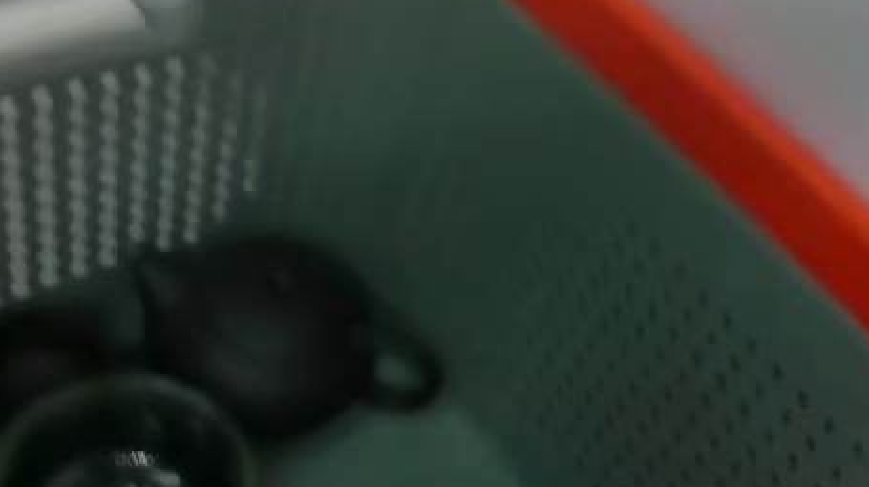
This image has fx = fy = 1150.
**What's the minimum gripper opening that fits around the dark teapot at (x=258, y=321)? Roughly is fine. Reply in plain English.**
Side to side, the width of the dark teapot at (x=258, y=321) is about 8 centimetres.

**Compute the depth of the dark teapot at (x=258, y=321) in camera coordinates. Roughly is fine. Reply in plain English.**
The estimated depth of the dark teapot at (x=258, y=321) from the camera is 40 centimetres.

